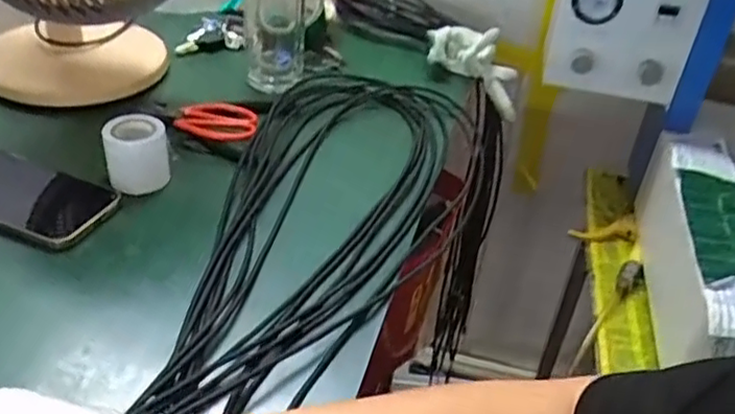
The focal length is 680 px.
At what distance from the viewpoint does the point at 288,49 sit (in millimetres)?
788

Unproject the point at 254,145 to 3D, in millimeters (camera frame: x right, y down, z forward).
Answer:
(-108, -58, 652)

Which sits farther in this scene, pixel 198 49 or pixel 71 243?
pixel 198 49

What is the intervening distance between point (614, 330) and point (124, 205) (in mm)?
533

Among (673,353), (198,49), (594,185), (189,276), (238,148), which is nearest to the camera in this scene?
(189,276)

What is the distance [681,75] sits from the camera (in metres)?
0.82

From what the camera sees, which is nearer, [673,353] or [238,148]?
[238,148]

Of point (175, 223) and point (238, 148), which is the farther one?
point (238, 148)

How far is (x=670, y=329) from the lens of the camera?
0.77 m

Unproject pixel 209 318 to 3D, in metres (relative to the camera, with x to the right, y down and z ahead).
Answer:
(-0.111, 0.078, 0.480)

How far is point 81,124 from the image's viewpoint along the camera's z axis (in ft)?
2.29

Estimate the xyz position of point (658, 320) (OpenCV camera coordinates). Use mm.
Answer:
(335, 130, 789)

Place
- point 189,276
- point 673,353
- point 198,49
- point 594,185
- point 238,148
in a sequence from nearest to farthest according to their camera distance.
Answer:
point 189,276
point 238,148
point 673,353
point 198,49
point 594,185

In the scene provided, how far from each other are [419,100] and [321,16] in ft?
0.76

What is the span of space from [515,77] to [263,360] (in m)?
0.56

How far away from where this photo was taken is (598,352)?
29.54 inches

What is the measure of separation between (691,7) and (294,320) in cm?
57.8

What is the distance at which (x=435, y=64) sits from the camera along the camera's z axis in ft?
2.81

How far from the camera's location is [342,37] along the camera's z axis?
929mm

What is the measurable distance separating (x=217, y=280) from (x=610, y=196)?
0.66 meters

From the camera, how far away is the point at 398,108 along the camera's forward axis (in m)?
0.76

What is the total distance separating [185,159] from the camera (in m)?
0.64

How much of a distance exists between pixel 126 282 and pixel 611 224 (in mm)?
639
